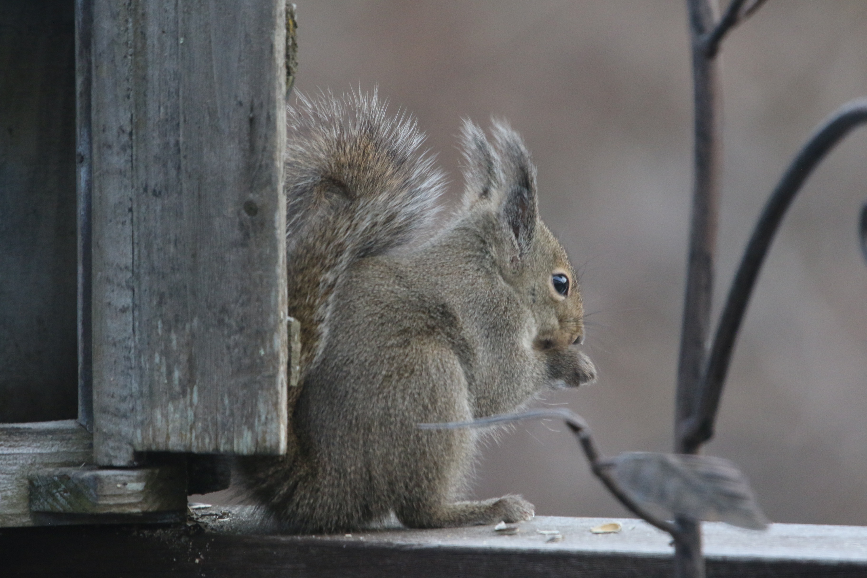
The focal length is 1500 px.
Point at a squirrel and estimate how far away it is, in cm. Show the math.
Location: (410, 318)
Edge pixels: (389, 516), (413, 120)
Apparent size = √((413 − 389)² + (516 − 120)²) = 397 px
Real size ≈ 15.5 cm
Depth = focal length × real size ÷ apparent size = 1500 × 15.5 ÷ 397 = 58.6 cm
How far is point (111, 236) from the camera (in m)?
0.513
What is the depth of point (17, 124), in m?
0.581
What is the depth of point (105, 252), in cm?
51.4
